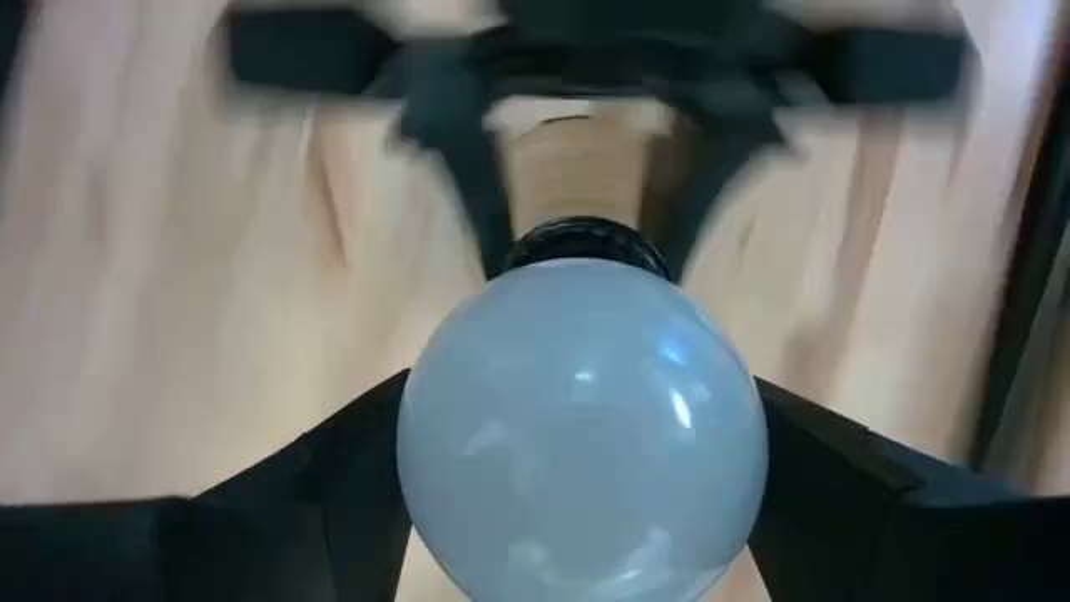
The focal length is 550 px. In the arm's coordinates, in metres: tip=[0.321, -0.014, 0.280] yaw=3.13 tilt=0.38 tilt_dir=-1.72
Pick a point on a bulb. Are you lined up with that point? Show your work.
Bulb: pixel (585, 454)
Where the gripper would land: (585, 393)
Offset right in the picture ≈ -0.004 m
Offset up in the picture ≈ -0.004 m
Picture right, in the arm's axes = (cos(yaw), sin(yaw)) = (cos(3.13), sin(3.13)) = (-1.000, 0.012)
Picture up, in the arm's axes = (-sin(yaw), cos(yaw)) = (-0.012, -1.000)
Move = offset right × picture right + offset up × picture up = -0.004 × (-1.000, 0.012) + (-0.004) × (-0.012, -1.000) = (0.004, 0.004) m
Goal = tip + move = (0.321, -0.014) + (0.004, 0.004) = (0.325, -0.010) m
Distance to move = √(0.004² + 0.004²) = 0.006 m
Lined up (within 0.02 m)? 0.006 < 0.02, so yes
